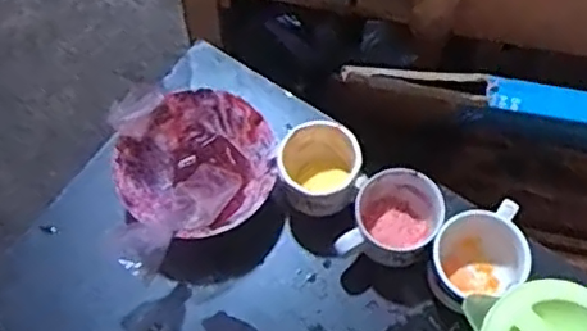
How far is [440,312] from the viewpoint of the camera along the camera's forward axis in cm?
71.8

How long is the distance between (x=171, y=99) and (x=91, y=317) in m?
0.225

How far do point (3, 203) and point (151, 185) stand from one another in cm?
103.3

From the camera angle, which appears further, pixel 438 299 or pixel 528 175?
pixel 528 175

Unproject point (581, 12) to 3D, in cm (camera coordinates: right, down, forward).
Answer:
(32.7, -17.4, 83.6)

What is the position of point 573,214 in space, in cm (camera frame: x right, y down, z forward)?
(34.9, 6.1, 91.7)

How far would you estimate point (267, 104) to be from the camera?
0.808 metres

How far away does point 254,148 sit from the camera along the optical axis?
29.86 inches

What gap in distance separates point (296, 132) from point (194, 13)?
12.06 inches

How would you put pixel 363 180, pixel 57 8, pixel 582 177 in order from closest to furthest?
pixel 363 180 → pixel 582 177 → pixel 57 8

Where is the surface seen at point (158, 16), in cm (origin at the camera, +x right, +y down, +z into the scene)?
(-32.0, -35.4, 178.3)

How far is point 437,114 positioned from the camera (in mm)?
907

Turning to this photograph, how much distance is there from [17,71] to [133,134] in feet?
3.876

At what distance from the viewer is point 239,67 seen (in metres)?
0.823

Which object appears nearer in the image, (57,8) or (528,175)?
(528,175)

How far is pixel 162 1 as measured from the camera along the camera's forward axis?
5.945 feet

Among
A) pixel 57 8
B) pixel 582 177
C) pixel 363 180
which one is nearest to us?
pixel 363 180

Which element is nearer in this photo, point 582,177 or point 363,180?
point 363,180

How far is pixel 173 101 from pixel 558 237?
1.639 ft

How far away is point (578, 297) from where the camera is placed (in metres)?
0.511

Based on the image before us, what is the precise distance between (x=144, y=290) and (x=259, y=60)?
410 millimetres

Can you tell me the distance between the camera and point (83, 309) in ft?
2.386

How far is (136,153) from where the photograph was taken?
2.482 ft
